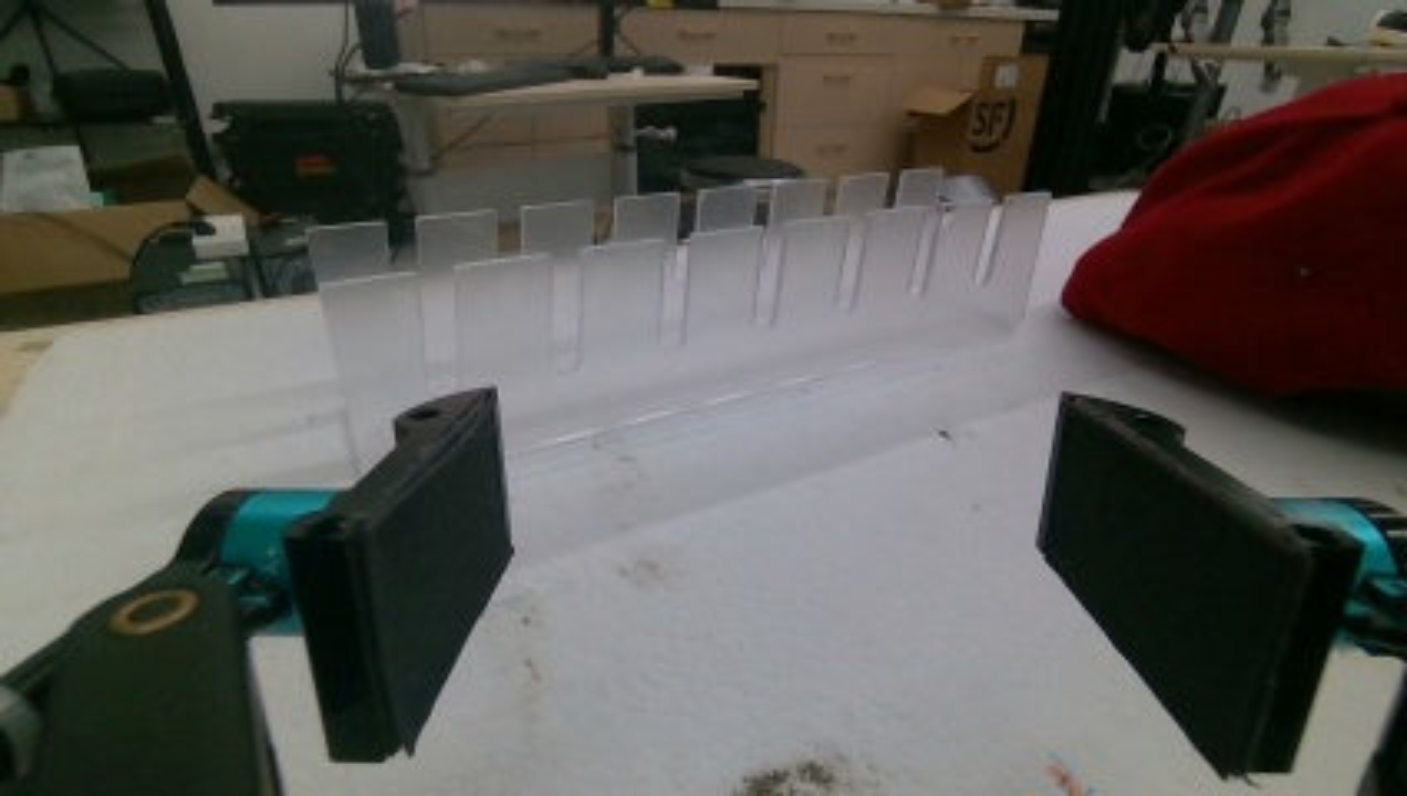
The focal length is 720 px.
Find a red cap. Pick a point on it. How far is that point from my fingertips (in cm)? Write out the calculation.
Where the fingertips would meet: pixel (765, 445), depth ≈ 11.4 cm
Red cap: pixel (1279, 247), depth ≈ 28.0 cm
Forward = object depth − fingertip depth = 28.0 − 11.4 = 16.6 cm
Right of the fingertips ≈ 21.6 cm
Down from the fingertips ≈ -6.7 cm
Straight-line distance = √(forward² + right² + down²) = √(16.6² + 21.6² + (-6.7)²) = 28.1 cm
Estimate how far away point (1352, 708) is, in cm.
16.3
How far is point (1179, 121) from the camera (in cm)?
339.6
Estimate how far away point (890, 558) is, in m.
0.205
